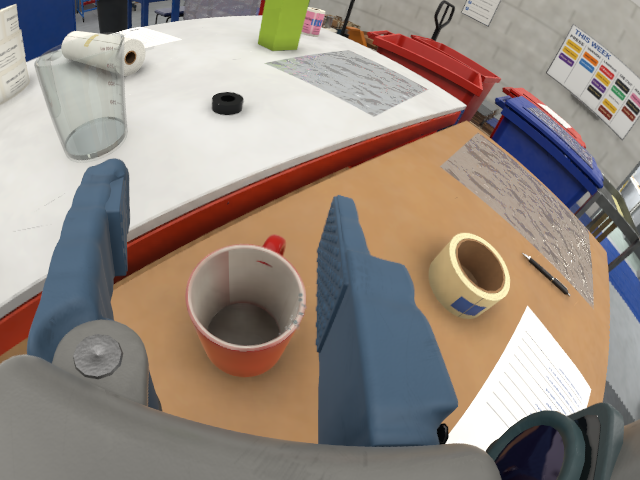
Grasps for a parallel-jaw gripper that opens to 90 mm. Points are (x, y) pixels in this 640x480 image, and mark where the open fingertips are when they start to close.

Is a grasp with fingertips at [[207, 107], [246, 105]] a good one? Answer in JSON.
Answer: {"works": true}

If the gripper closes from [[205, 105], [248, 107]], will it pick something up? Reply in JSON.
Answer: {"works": true}

